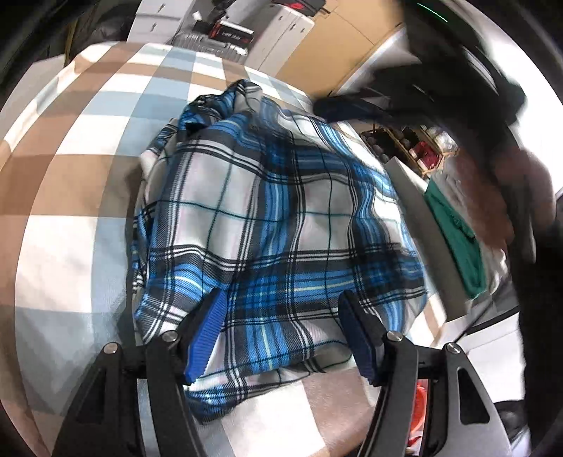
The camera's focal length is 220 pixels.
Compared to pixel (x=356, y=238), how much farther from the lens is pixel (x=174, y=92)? Roughly 5.5 cm
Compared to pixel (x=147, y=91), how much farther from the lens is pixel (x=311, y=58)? Roughly 121.9 cm
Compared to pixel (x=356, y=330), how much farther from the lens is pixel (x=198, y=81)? Roughly 14.1 cm
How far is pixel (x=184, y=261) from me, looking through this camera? Roughly 9.3 cm
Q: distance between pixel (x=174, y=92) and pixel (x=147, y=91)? Roughly 3.4 cm
